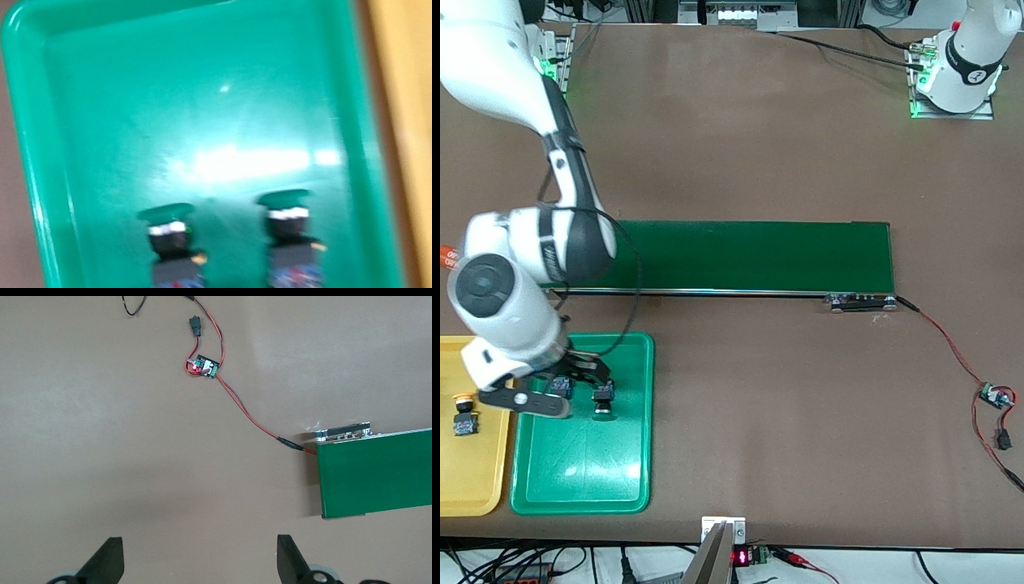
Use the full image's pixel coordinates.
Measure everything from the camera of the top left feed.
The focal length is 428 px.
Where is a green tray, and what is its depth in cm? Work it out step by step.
Pixel: (97, 95)
Edge pixels: (36, 233), (383, 168)
Apparent size = √((383 - 36)² + (233 - 168)²) = 353 px
Real size ≈ 25.2 cm
Depth = focal length · real size / apparent size = 428 · 25.2 / 353 = 30.6 cm
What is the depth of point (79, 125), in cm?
32.8
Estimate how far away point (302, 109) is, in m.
0.327
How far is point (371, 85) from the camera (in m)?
0.321
